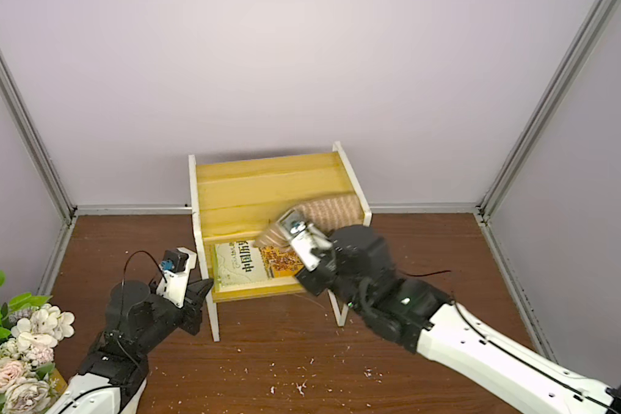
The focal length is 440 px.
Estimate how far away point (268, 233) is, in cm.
71.9
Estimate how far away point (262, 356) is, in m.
0.96
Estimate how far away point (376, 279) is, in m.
0.56
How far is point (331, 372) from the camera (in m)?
0.94
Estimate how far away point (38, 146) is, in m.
1.08
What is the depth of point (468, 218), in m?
1.23
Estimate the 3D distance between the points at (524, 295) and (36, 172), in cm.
127.6
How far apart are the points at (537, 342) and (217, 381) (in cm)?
73.3
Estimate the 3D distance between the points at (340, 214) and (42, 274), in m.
0.84
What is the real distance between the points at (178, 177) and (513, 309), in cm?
86.2
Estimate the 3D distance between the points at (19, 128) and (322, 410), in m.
0.92
